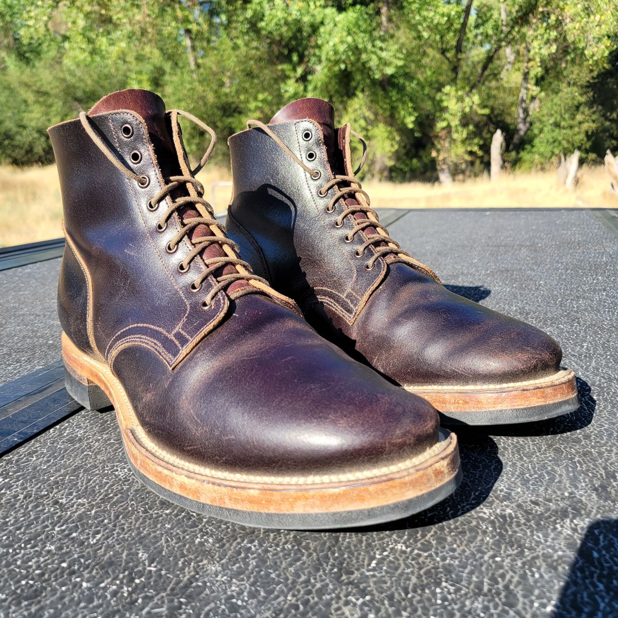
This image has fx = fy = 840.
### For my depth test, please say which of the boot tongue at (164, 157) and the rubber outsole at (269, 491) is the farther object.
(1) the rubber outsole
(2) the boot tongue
2

